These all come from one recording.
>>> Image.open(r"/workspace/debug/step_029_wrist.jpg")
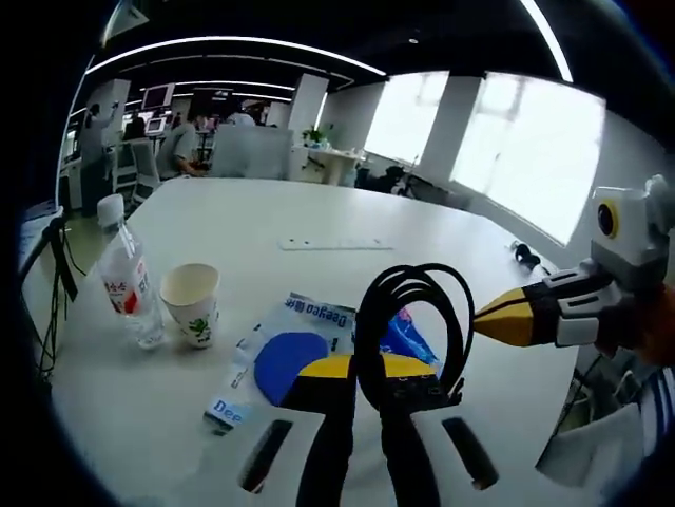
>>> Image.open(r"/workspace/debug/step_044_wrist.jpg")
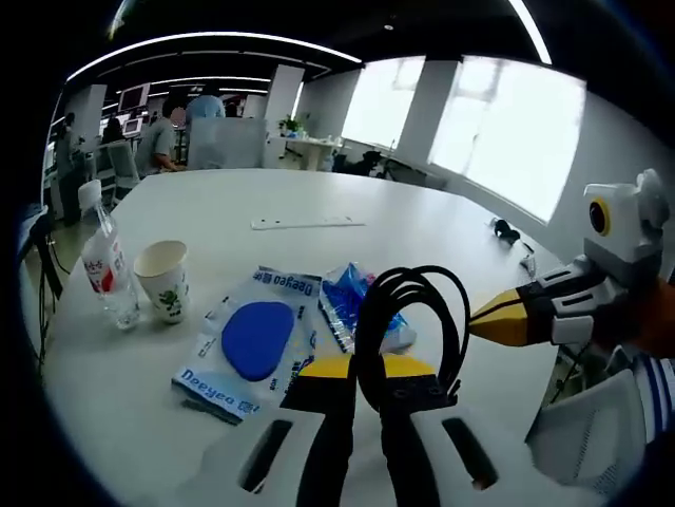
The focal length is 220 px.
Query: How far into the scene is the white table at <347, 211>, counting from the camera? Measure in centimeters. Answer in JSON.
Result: {"estimate_cm": 64}
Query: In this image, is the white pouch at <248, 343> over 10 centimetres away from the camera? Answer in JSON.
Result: {"estimate": true}
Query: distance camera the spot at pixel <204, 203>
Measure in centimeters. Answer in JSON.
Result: {"estimate_cm": 47}
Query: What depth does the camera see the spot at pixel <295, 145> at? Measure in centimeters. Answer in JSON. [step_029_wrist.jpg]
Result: {"estimate_cm": 296}
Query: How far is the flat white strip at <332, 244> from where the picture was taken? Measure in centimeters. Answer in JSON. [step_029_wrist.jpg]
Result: {"estimate_cm": 52}
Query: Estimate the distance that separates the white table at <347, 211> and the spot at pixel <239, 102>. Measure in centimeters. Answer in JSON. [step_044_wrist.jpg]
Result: {"estimate_cm": 616}
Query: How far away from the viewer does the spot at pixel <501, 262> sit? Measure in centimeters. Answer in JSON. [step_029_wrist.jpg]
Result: {"estimate_cm": 79}
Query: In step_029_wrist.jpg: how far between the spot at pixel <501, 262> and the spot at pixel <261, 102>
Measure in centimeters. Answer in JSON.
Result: {"estimate_cm": 641}
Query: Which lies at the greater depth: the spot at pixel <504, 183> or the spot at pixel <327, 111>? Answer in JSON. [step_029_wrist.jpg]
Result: {"estimate": "spot at pixel <327, 111>"}
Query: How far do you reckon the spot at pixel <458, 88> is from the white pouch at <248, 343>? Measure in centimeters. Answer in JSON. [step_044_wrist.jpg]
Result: {"estimate_cm": 328}
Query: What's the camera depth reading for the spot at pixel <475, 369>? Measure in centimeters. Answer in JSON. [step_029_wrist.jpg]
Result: {"estimate_cm": 29}
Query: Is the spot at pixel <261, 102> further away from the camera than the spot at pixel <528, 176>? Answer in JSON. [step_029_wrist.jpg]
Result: {"estimate": true}
